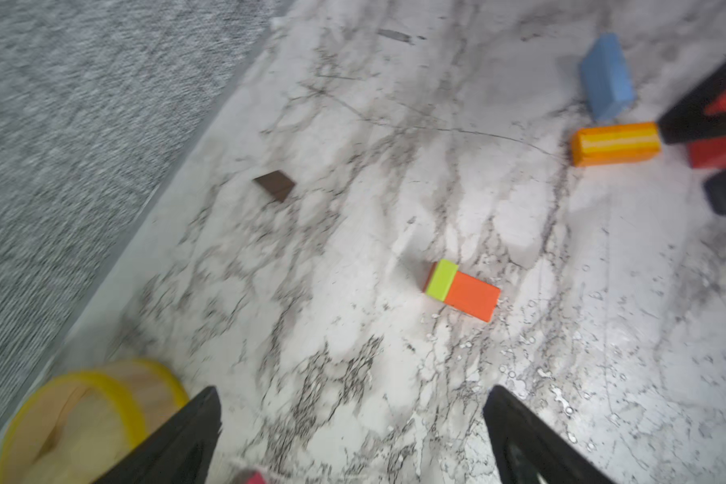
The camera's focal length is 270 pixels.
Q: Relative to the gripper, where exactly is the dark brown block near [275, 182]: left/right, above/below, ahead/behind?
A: 0.078 m to the left, 0.015 m up and 0.236 m forward.
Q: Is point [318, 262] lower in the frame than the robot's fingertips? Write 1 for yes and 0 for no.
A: 0.
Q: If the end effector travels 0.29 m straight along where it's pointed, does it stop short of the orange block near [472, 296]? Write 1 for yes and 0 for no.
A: 0
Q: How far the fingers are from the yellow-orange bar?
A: Something like 0.306 m.
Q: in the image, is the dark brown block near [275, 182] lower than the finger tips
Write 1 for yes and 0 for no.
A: 0.
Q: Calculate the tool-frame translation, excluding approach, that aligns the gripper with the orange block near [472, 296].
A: Move 0.109 m to the right and 0.054 m down.
